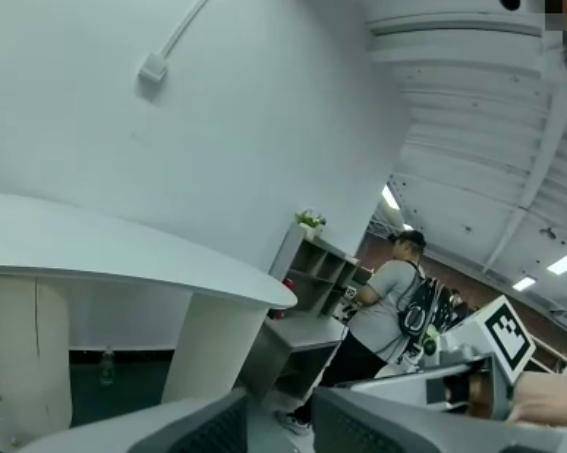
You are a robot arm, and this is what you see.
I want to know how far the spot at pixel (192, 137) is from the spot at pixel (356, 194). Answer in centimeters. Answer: approximately 123.6 centimeters
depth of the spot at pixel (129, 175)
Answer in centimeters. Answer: approximately 75.8 centimeters
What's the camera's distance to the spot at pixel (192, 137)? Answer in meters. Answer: approximately 0.879 meters
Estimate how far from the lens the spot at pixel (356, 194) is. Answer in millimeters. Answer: approximately 1690 millimeters
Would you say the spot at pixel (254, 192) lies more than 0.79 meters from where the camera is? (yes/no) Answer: yes
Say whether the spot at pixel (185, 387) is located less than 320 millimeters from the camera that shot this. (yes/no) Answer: no
